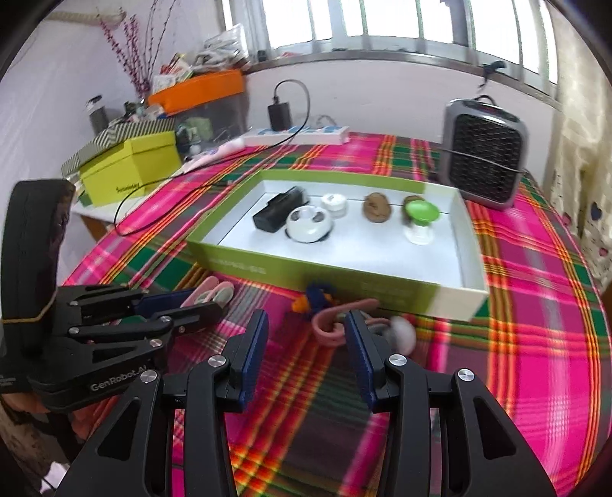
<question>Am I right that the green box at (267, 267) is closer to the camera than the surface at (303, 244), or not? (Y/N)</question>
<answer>Y</answer>
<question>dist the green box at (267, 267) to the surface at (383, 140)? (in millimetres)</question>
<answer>The distance is about 429 mm.</answer>
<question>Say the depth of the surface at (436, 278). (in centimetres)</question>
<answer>Roughly 17.3 cm from the viewpoint.</answer>
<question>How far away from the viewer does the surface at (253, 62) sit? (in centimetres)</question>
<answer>It's 51.8 cm away.</answer>
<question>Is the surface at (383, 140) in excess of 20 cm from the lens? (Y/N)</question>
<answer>Y</answer>
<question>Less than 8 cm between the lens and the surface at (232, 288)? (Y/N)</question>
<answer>N</answer>
